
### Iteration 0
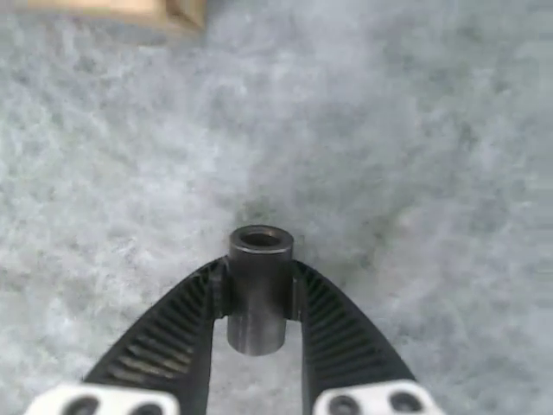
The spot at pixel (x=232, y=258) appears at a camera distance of 11 cm.

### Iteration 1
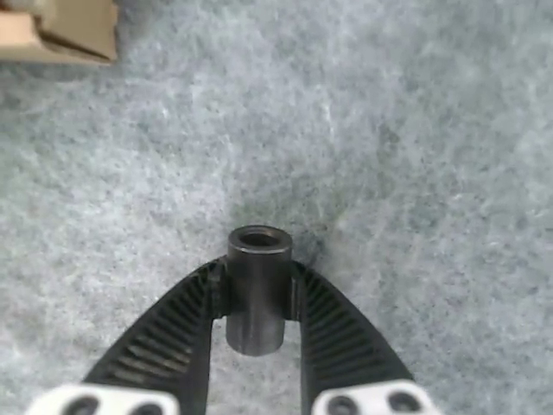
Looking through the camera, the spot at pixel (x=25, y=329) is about 13 cm away.
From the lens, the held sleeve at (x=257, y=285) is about 11 cm away.
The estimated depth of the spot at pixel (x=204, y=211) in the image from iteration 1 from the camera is 12 cm.

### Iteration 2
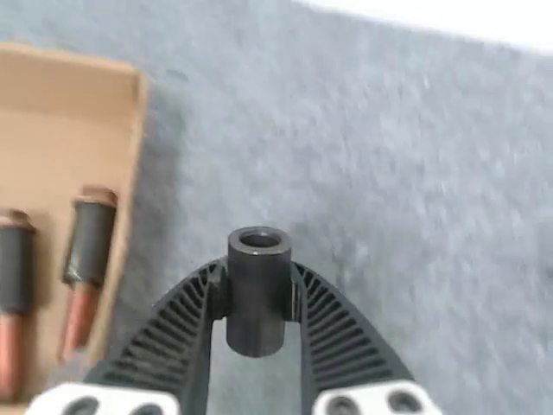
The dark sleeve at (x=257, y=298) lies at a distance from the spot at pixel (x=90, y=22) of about 25 cm.
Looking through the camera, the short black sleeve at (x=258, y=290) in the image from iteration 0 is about 11 cm away.
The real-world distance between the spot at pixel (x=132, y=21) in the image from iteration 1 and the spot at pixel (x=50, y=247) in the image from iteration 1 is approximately 7 cm.
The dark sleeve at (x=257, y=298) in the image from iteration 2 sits 11 cm from the camera.
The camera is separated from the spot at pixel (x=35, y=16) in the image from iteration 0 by 11 cm.
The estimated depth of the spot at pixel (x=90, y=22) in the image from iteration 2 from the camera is 26 cm.
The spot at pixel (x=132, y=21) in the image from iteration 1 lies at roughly 11 cm from the camera.
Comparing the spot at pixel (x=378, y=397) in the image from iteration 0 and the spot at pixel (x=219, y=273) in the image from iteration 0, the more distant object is the spot at pixel (x=219, y=273) in the image from iteration 0.
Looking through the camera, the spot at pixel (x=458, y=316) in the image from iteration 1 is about 13 cm away.
